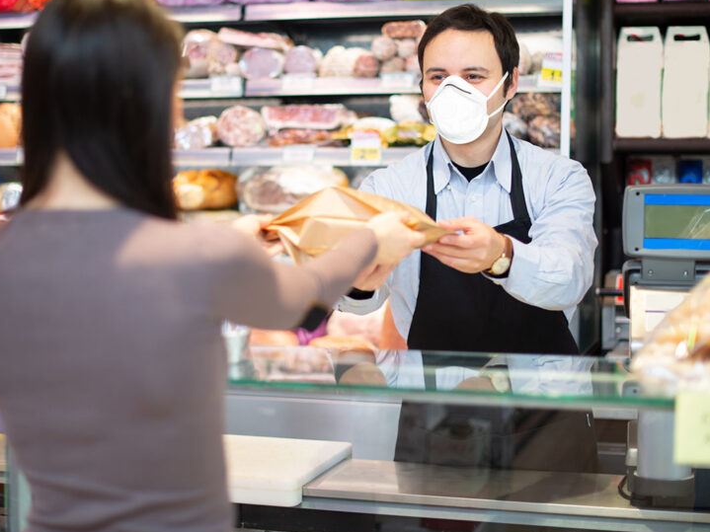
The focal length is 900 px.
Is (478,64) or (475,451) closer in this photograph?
(475,451)

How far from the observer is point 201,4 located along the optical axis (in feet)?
13.4

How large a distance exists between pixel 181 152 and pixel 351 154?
81 centimetres

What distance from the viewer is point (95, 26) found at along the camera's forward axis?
2.91 feet

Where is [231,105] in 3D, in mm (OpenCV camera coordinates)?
(-620, -808, 4518)

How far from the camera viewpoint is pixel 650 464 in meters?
1.44

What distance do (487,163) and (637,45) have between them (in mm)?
1886

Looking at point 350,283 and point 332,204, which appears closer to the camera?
point 350,283

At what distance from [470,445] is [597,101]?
2.89 metres

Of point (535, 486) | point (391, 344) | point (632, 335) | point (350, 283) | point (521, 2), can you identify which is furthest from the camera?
point (521, 2)

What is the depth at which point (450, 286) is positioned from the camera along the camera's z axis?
220 centimetres

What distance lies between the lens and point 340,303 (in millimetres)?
2072

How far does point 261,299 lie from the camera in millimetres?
932

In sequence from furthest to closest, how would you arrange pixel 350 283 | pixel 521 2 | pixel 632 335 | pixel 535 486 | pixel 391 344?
pixel 521 2 → pixel 391 344 → pixel 632 335 → pixel 535 486 → pixel 350 283

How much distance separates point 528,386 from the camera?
1.17 m

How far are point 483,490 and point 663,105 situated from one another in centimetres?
278

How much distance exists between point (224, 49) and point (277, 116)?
389 millimetres

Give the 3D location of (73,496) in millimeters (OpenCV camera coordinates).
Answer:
(-286, 235, 912)

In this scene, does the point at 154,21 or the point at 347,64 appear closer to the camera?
the point at 154,21

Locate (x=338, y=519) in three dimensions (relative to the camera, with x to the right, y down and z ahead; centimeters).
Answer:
(-3, 45, 158)

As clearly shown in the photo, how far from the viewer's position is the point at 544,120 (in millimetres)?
3695

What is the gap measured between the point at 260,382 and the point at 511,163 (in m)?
1.27

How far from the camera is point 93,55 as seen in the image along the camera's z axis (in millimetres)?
880
